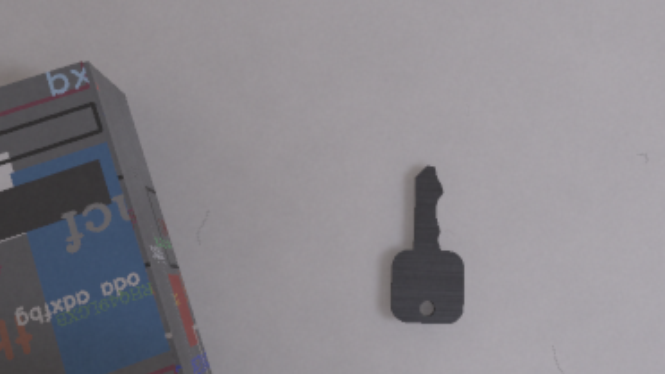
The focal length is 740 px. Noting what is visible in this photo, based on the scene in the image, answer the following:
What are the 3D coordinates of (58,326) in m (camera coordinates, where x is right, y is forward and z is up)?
(-0.059, 0.165, -0.030)

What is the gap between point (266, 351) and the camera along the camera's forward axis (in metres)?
0.196

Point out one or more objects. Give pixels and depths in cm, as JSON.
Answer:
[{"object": "key", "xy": [427, 263], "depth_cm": 19.5}]

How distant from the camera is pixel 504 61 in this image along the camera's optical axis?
0.206m

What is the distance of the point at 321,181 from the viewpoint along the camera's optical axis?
0.661ft

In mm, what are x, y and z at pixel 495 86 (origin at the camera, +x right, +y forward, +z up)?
(46, 205, 28)

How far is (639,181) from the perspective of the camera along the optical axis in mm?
201

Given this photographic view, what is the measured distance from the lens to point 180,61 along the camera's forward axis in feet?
0.675

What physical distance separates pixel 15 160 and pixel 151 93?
1.78 inches

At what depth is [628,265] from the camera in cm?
19.8

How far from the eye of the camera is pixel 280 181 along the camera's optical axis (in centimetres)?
20.1

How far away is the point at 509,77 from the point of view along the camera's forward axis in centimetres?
20.5
